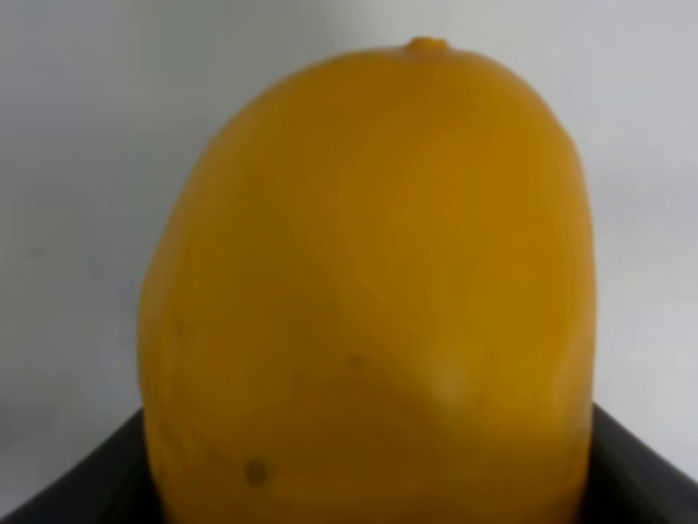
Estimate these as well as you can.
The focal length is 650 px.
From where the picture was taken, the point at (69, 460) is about 9 cm away.
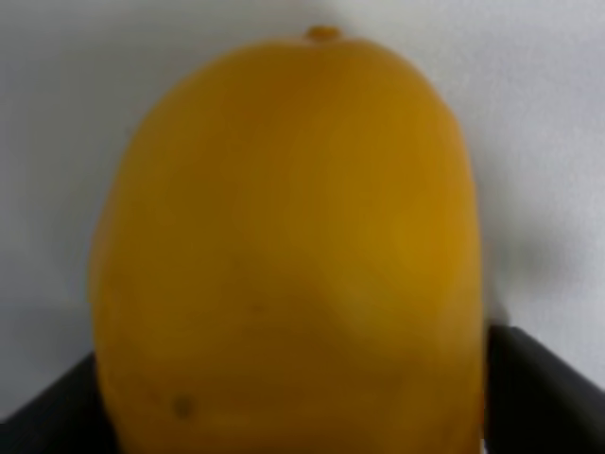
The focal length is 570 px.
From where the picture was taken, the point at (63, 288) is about 13 cm away.
